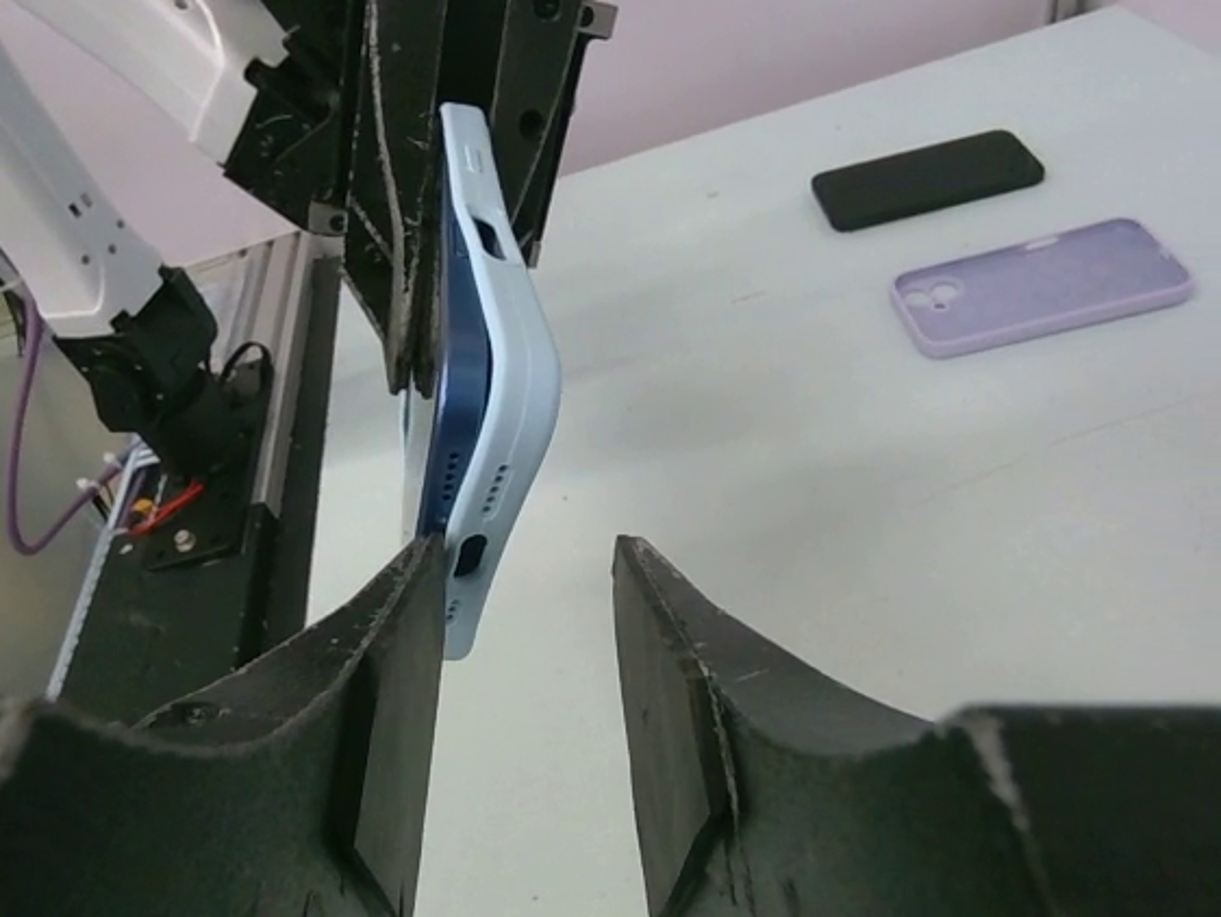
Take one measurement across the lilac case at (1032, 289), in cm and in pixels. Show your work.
Actual size ≈ 15.3 cm
Endpoints: (904, 321), (1170, 255)
Apparent size = √((1170 - 904)² + (321 - 255)²) = 274 px
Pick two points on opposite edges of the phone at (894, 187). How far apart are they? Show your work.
Actual size ≈ 14.7 cm
Endpoints: (820, 205), (1031, 154)
Apparent size = √((1031 - 820)² + (205 - 154)²) = 217 px
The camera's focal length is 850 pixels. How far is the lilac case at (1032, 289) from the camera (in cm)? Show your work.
Distance = focal length · actual size / apparent size = 850 · 15.3 / 274 = 47.5 cm
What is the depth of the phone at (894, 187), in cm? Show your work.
Distance = focal length · actual size / apparent size = 850 · 14.7 / 217 = 57.6 cm
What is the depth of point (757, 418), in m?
0.51
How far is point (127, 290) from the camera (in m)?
0.50
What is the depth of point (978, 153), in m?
0.61
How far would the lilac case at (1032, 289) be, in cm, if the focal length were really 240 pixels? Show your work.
Distance = focal length · actual size / apparent size = 240 · 15.3 / 274 = 13.4 cm
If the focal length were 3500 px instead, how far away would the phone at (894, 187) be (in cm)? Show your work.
Distance = focal length · actual size / apparent size = 3500 · 14.7 / 217 = 237.1 cm
